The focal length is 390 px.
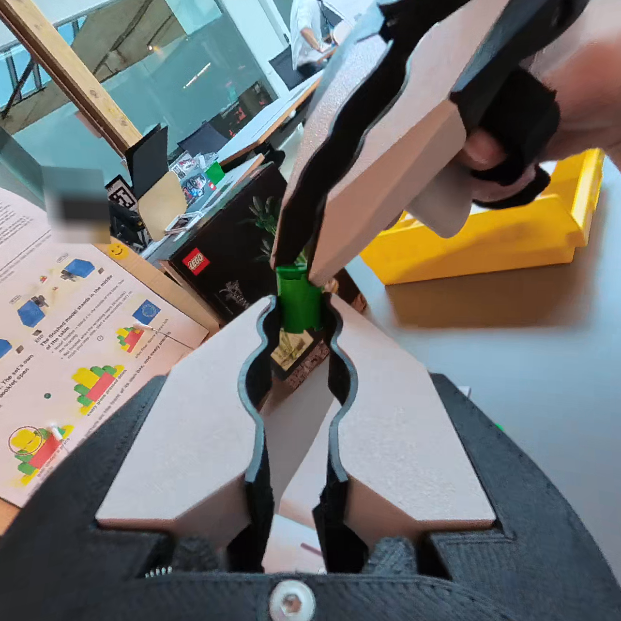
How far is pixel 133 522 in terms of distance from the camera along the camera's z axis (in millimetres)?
61

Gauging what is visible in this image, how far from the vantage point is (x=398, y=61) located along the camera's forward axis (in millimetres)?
150

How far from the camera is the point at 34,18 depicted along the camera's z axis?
8.570 feet

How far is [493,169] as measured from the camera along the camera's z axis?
0.144 metres

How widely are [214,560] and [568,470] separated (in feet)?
1.165

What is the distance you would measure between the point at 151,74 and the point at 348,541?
5.677 meters

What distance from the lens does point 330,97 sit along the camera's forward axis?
0.524 ft

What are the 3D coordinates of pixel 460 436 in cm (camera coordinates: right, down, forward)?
(3.0, 2.6, 7.7)

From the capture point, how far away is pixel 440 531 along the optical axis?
0.061 meters

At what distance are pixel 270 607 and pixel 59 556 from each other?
0.112ft

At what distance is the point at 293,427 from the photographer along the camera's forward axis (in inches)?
20.63

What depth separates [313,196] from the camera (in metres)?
0.144

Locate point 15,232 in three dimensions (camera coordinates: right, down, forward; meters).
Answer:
(-0.357, -0.092, 0.473)

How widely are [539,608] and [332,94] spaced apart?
166 mm

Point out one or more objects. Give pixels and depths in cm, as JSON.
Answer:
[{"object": "small glossy green plastic cylinder", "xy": [298, 306], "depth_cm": 13.6}, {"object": "grey worktop", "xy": [583, 398], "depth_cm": 34.9}]
